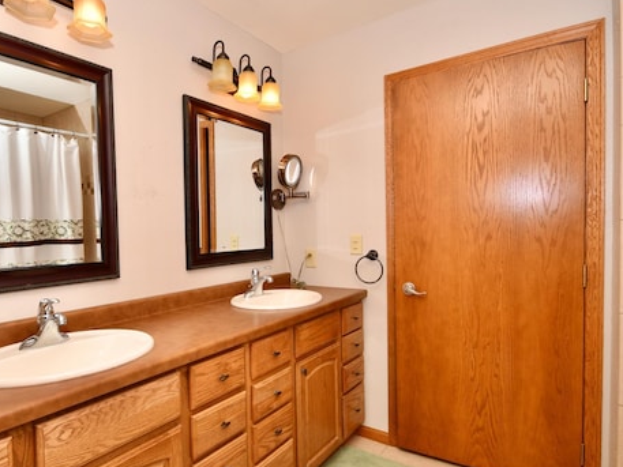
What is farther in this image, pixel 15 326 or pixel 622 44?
pixel 622 44

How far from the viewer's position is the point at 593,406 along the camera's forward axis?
178cm

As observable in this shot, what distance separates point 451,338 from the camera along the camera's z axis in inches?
80.7

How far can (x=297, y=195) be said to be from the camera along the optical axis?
244 cm

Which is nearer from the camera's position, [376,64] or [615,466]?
[615,466]

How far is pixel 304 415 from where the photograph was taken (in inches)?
68.6

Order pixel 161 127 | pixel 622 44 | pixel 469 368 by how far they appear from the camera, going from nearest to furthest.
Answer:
pixel 622 44, pixel 161 127, pixel 469 368

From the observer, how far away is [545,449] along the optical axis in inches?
73.7

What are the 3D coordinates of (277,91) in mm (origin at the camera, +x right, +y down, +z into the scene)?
(-198, -777, 2124)

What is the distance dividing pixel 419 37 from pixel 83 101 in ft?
5.58

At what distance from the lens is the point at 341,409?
204 cm

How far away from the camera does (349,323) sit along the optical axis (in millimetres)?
2128

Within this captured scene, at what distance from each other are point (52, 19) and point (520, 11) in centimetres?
199

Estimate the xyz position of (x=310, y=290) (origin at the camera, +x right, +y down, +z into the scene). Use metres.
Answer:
(-0.02, 0.34, 2.26)

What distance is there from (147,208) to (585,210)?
190 cm

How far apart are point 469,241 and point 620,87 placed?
2.71 feet

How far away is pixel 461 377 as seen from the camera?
2.03m

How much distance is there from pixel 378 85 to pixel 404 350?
4.92ft

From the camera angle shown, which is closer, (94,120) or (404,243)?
(94,120)

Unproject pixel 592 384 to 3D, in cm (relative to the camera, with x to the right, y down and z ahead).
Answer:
(121, 66, 178)

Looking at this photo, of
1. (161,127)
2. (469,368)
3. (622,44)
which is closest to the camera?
(622,44)

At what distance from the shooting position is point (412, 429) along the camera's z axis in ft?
7.07

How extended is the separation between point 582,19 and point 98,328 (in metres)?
2.37
